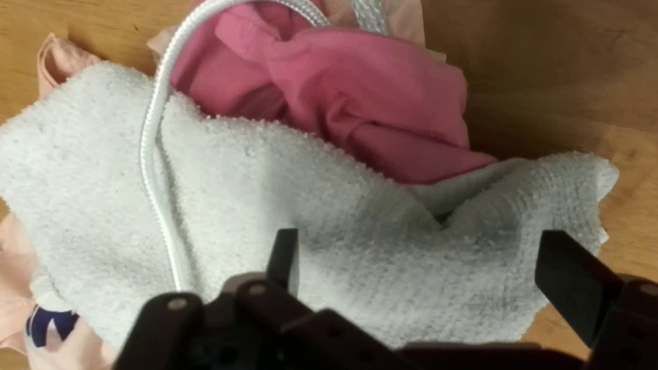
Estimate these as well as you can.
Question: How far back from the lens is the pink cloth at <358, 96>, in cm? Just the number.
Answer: 17.0

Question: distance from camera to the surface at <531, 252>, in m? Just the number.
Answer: 0.167

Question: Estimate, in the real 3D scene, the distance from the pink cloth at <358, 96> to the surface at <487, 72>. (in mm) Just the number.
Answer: 105

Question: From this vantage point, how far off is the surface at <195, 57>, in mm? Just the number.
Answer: 182

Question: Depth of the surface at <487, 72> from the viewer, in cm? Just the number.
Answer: 23.9

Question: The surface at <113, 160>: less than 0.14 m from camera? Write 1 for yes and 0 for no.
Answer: 0

